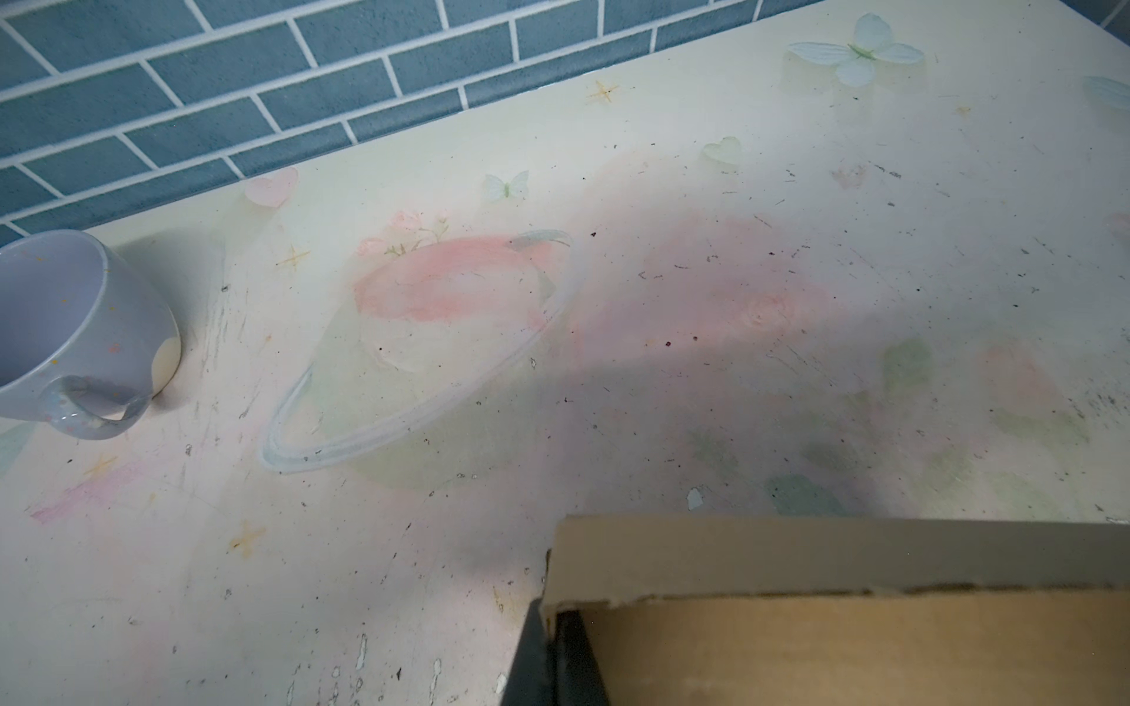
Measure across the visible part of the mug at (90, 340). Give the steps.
Real size ~ 13.2 cm
Edges: (90, 236), (90, 439)
Size in pixels = 439 - 236 = 203 px
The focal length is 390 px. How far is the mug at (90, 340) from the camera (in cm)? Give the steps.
Distance from the camera = focal length * real size / size in pixels = 390 * 13.2 / 203 = 25.4 cm
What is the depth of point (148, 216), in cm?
38.7
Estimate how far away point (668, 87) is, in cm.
39.6
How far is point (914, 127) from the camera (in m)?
0.35
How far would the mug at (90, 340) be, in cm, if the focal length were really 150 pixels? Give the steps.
Distance from the camera = focal length * real size / size in pixels = 150 * 13.2 / 203 = 9.8 cm
